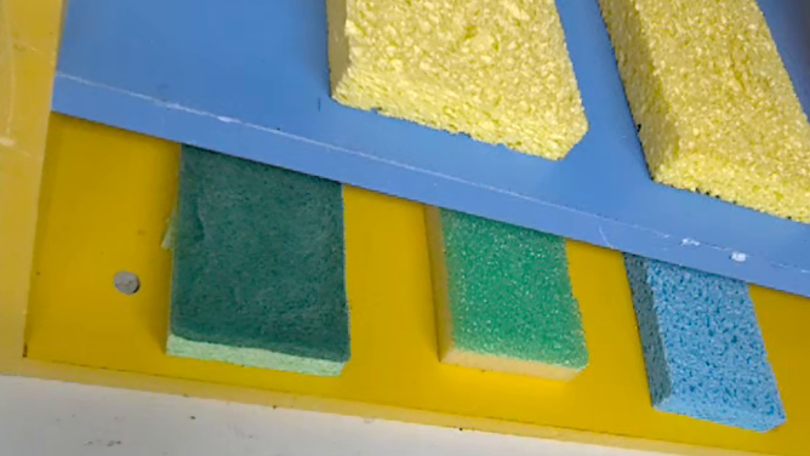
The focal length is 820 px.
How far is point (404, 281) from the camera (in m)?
0.379
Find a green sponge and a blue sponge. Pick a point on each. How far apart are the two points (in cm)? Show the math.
Green sponge: pixel (257, 220), depth ≈ 33.5 cm
Blue sponge: pixel (709, 376), depth ≈ 42.1 cm
Offset across the image ≈ 22.4 cm
Depth offset = 42.1 − 33.5 = 8.6 cm
Distance = √(offset across the image² + depth offset²) = √(22.4² + 8.6²) = 24.0 cm
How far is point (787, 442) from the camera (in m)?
0.449
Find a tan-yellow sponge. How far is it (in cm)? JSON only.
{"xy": [443, 17], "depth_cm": 23.7}
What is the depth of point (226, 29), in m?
0.219
